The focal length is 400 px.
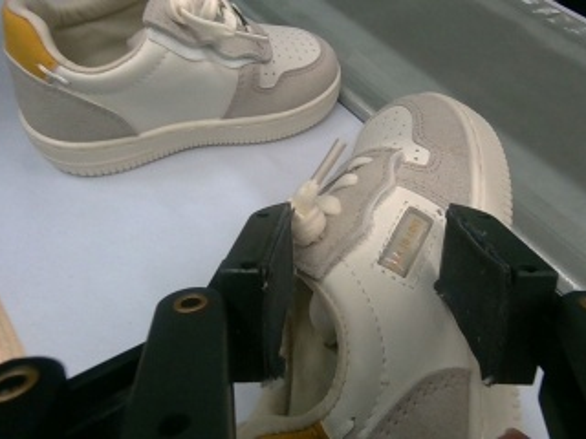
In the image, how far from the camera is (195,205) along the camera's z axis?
19.9cm

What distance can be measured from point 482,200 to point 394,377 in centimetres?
5.4

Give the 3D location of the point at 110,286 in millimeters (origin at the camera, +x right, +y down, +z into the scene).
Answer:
(-75, 28, 171)

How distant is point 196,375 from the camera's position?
0.05 meters

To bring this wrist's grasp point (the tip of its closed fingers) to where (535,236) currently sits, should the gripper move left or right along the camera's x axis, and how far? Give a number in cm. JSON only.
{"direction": "right", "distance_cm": 10.7}

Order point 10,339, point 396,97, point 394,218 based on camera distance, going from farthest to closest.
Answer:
point 396,97, point 10,339, point 394,218

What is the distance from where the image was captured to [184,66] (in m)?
0.18

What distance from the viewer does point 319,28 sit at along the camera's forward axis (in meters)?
0.30

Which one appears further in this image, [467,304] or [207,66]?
[207,66]

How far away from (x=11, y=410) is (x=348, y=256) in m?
0.07

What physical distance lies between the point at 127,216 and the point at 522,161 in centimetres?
22.2

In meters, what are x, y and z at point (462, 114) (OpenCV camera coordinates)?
(0.059, -0.036, 0.133)

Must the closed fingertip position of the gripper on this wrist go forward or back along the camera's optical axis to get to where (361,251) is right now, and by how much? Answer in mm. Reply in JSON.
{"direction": "back", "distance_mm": 18}

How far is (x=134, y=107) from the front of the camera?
0.18m

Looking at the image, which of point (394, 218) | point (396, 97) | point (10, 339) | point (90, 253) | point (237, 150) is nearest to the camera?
point (394, 218)

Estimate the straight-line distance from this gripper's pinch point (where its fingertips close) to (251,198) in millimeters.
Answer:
102

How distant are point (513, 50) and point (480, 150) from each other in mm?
252

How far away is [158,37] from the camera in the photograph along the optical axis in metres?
0.17

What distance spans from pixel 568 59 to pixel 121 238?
1.164 feet

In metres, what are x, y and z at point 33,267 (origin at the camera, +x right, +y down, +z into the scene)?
(-0.106, 0.020, 0.173)

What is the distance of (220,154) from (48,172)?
82 millimetres

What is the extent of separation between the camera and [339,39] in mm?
291

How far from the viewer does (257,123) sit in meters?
0.21

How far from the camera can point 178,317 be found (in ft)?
0.21

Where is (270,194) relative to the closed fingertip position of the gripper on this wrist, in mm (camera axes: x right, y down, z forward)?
(-30, -19, 95)

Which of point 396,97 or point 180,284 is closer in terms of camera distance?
point 180,284

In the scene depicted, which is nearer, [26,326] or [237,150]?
[26,326]
